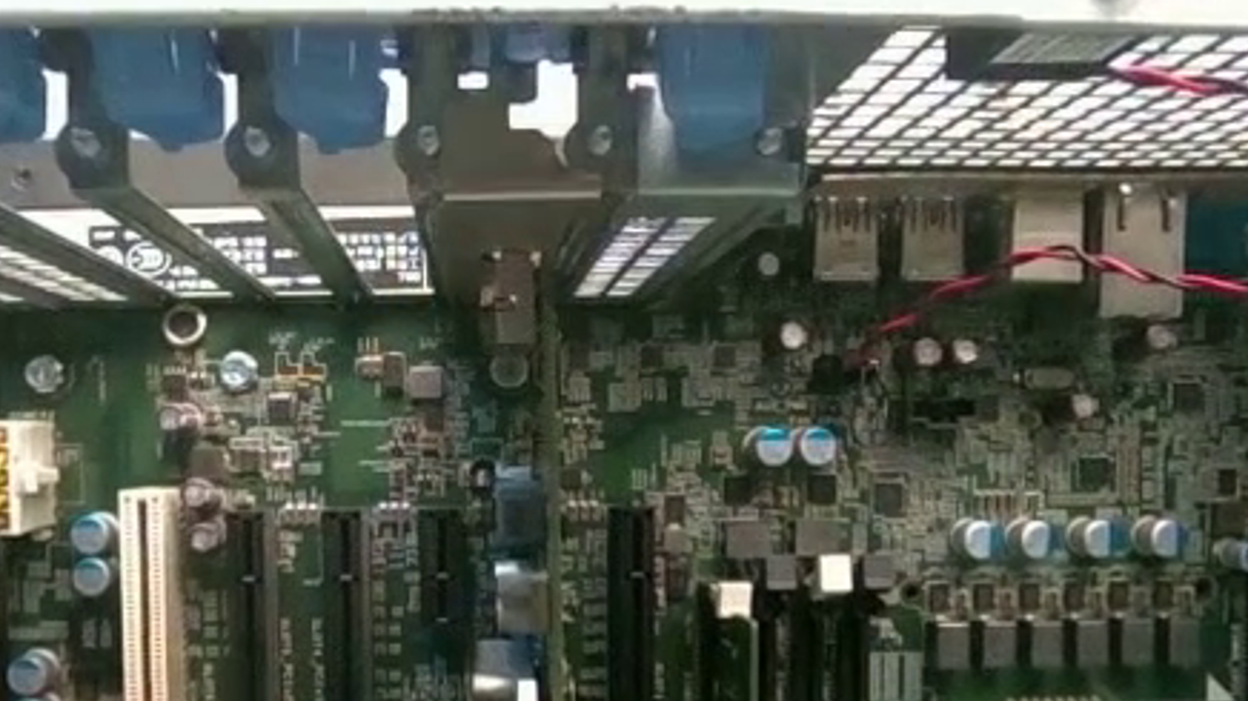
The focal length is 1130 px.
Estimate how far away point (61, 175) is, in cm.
14.8
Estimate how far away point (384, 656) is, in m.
0.247
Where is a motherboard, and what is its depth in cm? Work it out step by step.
Pixel: (868, 610)
Endpoints: (13, 604), (1242, 663)
Apparent size = sqrt((1242 - 13)**2 + (663 - 604)**2) = 1230 px
Real size ~ 27.4 cm
Distance = focal length * real size / apparent size = 1130 * 27.4 / 1230 = 25.2 cm
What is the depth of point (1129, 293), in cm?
21.8
